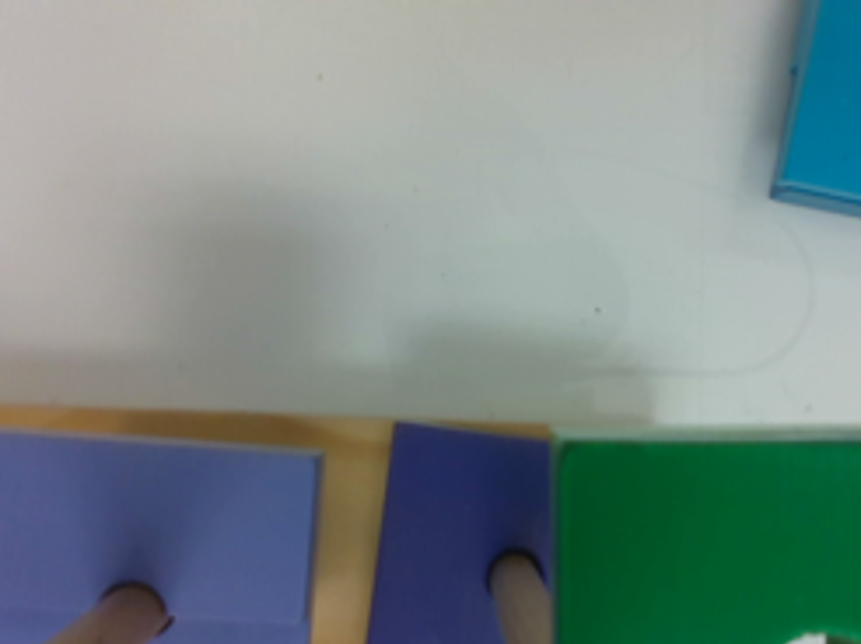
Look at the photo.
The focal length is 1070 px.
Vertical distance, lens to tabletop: 34 cm.
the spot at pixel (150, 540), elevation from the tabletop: 9 cm.
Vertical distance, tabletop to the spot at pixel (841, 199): 2 cm.
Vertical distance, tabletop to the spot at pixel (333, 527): 2 cm.
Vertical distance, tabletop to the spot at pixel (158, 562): 9 cm.
